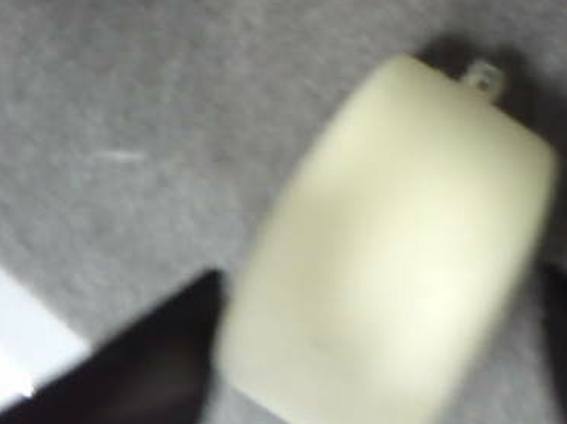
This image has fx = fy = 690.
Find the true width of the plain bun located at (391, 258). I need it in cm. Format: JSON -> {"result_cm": 3.5}
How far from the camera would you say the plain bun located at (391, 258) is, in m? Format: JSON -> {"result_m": 0.092}
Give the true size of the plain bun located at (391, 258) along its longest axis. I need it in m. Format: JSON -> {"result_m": 0.063}
